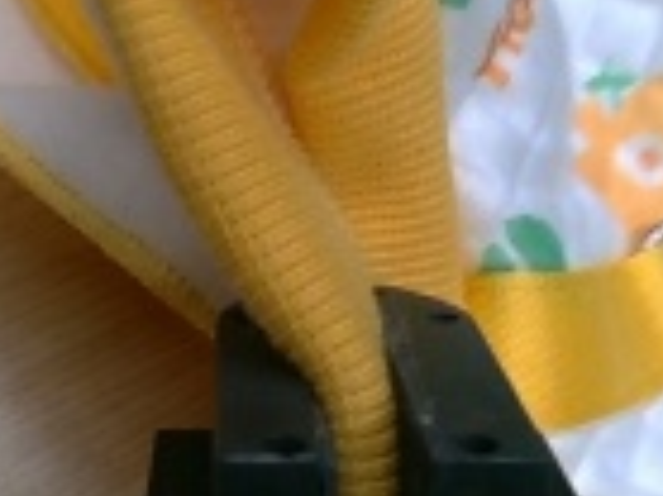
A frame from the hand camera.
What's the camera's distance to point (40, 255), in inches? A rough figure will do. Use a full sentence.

From the viewpoint of this photo, point (40, 255) is 6 inches away.

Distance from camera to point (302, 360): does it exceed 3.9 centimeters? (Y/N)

Y.

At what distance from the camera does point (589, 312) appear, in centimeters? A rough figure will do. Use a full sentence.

In camera coordinates, point (589, 312) has a depth of 16 centimeters.

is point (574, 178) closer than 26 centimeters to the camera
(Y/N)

Y.

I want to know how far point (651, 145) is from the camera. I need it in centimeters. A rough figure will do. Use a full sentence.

The z-distance from the camera to point (651, 145) is 19 centimeters.

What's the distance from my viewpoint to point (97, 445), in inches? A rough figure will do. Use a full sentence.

Point (97, 445) is at a depth of 5 inches.

